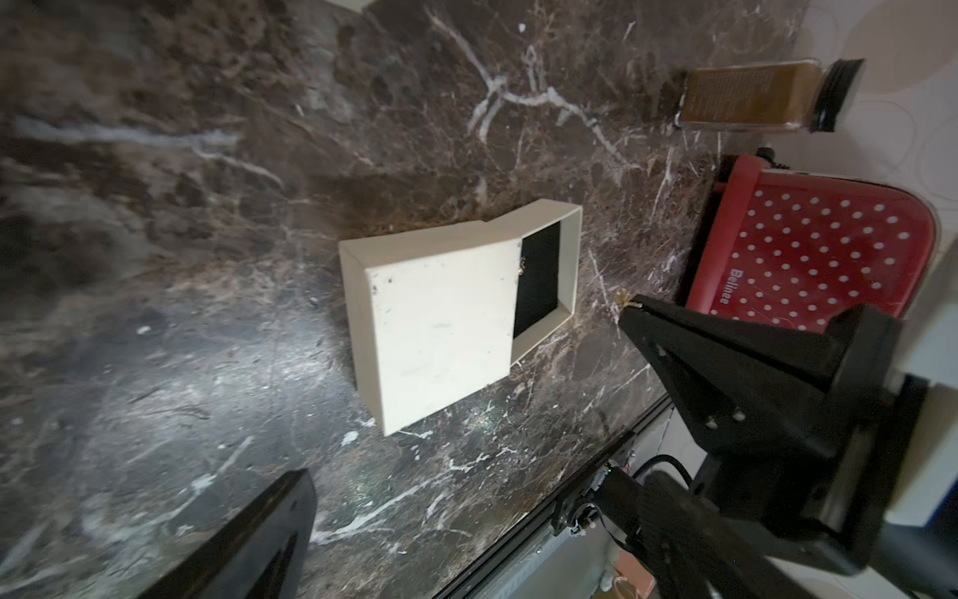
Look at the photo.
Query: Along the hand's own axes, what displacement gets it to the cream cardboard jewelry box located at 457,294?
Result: left 0.8 centimeters, up 2.1 centimeters, forward 7.5 centimeters
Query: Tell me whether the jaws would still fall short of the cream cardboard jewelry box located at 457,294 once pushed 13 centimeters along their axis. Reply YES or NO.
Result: NO
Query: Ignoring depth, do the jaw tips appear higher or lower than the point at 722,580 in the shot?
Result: higher
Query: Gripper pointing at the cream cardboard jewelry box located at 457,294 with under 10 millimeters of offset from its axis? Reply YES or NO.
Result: NO
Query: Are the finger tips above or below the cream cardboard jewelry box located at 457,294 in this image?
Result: below
